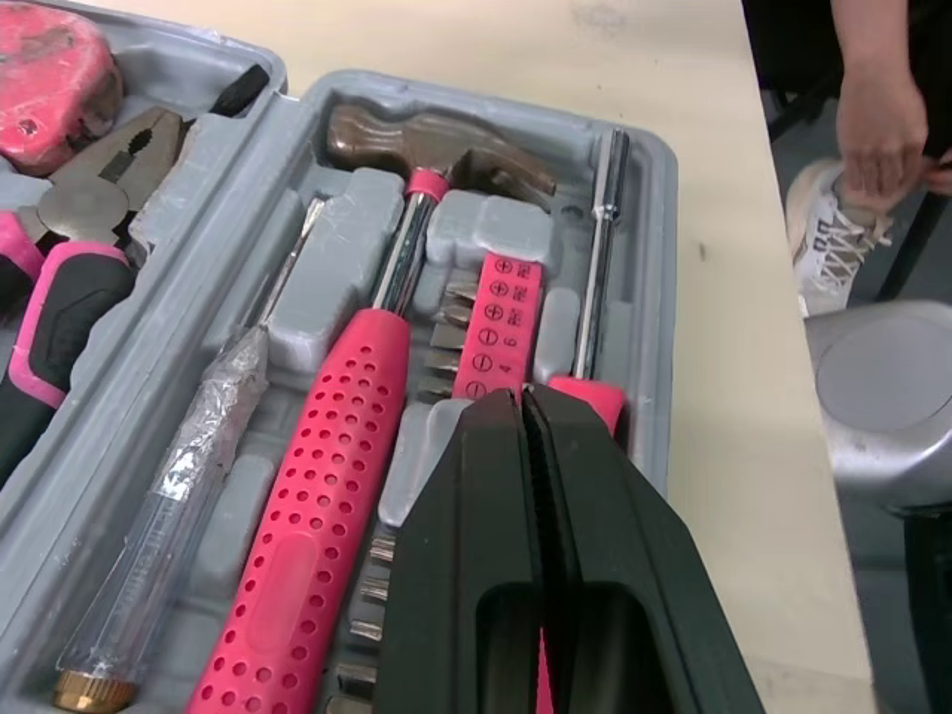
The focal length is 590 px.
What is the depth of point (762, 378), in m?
0.17
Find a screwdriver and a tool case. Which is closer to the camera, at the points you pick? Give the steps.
Screwdriver: at (265, 662), depth ≈ 10.8 cm
Tool case: at (219, 226), depth ≈ 15.8 cm
Depths: 10.8 < 15.8
Answer: screwdriver
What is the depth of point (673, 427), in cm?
15.7
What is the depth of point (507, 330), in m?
0.15
